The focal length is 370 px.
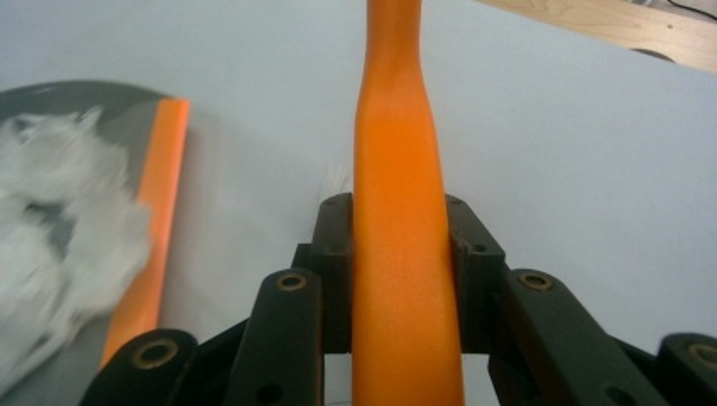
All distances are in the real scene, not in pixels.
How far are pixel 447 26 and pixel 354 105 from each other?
4.38 inches

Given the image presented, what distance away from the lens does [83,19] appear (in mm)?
324

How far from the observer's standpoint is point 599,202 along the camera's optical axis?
7.50 inches

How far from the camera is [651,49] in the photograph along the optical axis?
0.288 metres

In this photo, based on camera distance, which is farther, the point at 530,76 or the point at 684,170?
the point at 530,76

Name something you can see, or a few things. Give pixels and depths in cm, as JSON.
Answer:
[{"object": "dustpan", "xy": [161, 170], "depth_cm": 20.2}]

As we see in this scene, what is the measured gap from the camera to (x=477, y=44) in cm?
26.9

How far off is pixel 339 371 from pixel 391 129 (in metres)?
0.105

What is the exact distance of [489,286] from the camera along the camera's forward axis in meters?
0.077

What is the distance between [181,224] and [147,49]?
0.180m

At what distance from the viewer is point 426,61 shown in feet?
0.863

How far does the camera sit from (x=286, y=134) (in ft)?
0.761

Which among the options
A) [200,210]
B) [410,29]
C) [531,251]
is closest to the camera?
[410,29]

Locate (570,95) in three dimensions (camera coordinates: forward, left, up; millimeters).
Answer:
(234, -137, 70)

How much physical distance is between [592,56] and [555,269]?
171mm

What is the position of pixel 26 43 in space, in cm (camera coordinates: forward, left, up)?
(30.8, 27.9, 13.6)

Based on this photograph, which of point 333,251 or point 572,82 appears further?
point 572,82

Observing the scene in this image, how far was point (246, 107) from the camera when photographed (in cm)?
24.8
